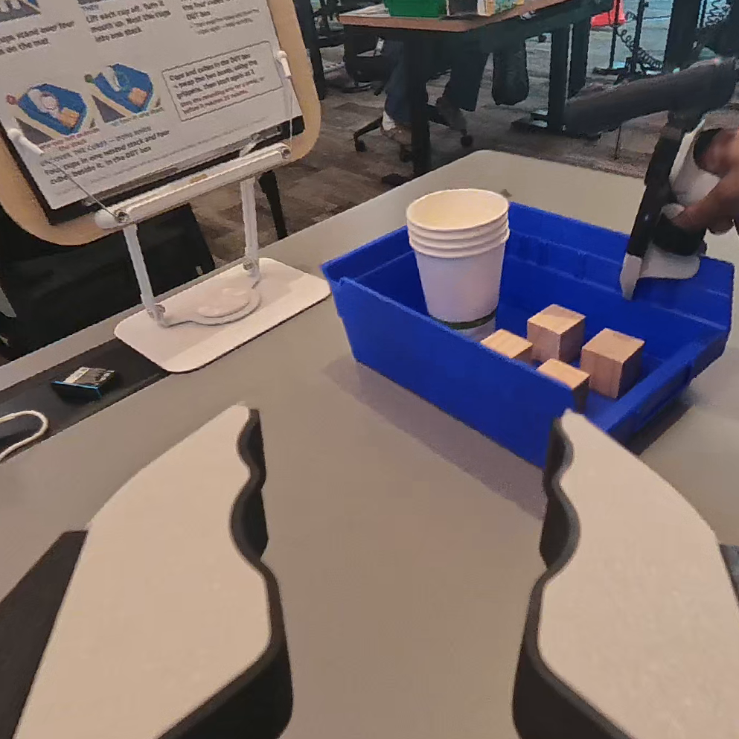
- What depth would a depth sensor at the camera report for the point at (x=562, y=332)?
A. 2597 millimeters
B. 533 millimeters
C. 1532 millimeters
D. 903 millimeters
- B.
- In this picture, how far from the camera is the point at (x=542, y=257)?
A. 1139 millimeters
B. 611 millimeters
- B.
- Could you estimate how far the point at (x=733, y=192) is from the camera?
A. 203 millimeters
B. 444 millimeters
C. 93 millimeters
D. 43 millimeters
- B.
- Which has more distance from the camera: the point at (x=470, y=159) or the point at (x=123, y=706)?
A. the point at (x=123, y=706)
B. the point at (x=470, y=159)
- B.
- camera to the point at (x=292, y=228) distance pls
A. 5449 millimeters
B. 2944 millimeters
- B.
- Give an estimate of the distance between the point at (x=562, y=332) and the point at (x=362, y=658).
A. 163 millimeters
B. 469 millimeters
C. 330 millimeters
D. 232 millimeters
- C.
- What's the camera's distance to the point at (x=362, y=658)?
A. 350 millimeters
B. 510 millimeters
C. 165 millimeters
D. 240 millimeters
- A.
